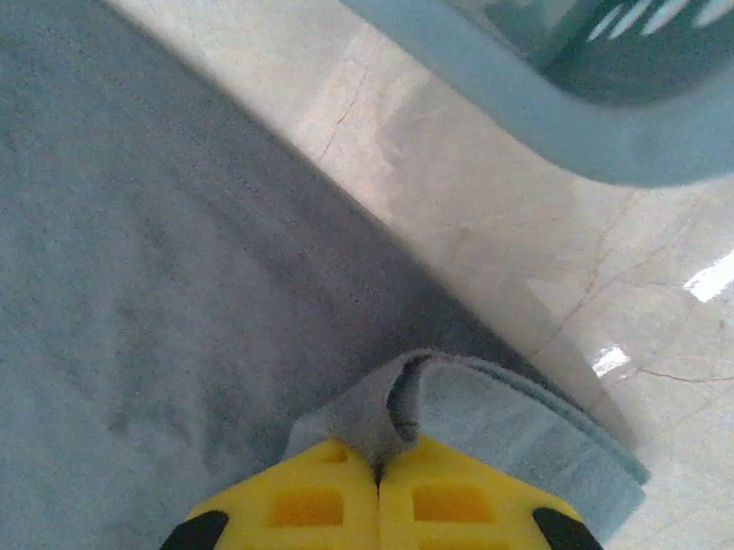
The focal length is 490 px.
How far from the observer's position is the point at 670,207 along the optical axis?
0.403 feet

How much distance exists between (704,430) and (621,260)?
60 millimetres

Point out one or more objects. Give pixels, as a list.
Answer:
- pale blue-grey basket (561, 99)

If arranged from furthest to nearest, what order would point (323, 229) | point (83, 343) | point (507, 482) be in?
point (83, 343) → point (323, 229) → point (507, 482)

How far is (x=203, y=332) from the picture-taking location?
6.53 inches

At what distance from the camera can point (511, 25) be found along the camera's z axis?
116mm

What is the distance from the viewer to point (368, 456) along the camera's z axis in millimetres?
79

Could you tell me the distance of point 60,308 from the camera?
0.576 feet

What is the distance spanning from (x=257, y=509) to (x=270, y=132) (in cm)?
10.3

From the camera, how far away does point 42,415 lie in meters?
0.195

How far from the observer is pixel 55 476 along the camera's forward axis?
20.6cm

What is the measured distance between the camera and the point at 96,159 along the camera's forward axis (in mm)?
153

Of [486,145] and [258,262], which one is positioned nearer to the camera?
[486,145]

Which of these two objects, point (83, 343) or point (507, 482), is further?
point (83, 343)

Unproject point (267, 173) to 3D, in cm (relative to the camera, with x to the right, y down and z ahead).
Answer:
(-2.9, -3.0, 14.2)

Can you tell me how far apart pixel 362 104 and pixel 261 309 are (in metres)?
0.072

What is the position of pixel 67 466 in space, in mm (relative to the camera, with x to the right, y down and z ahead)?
(-125, 80, 202)

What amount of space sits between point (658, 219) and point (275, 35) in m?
0.111
